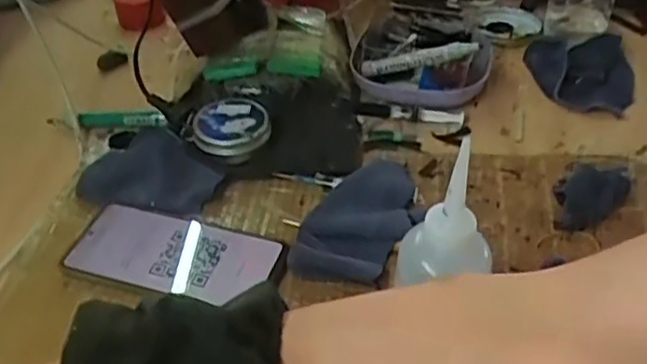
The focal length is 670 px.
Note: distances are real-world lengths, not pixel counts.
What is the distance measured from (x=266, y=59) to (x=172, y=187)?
15.7 centimetres

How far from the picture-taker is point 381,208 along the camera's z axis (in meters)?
0.548

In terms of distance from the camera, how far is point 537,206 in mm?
572

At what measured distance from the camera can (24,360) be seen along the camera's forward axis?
460 millimetres

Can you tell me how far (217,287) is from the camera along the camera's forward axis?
1.639 ft

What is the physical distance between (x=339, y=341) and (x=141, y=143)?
32.5 cm

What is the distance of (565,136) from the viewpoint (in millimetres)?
683

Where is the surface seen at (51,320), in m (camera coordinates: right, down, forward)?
(-0.201, 0.102, 0.498)

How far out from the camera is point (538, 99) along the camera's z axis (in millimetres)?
684

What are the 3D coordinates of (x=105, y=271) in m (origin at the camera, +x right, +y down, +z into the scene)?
(-0.167, 0.068, 0.516)

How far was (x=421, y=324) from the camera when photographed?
335 mm

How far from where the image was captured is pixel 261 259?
0.524m

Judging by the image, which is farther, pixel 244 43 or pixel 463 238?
pixel 244 43

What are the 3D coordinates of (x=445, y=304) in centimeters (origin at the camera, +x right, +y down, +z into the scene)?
(6.1, 6.1, 33.6)

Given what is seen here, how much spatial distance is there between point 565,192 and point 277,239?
235mm

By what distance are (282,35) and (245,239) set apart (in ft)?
0.736

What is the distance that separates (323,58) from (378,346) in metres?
0.387

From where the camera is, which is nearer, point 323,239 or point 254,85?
point 323,239

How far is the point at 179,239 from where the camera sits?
1.752 ft

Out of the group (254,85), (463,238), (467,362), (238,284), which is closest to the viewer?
(467,362)

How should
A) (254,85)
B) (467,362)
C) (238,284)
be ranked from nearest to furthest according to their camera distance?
(467,362) < (238,284) < (254,85)

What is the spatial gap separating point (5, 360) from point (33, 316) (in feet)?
0.147
